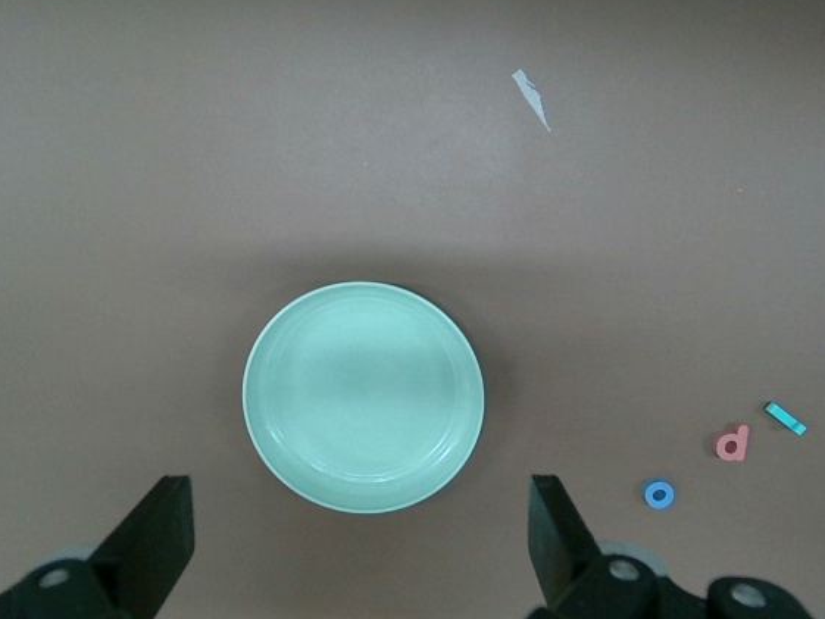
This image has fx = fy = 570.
Estimate the green plate's real width, not how big it looks in the image. I need it in cm.
My estimate is 19.8 cm.

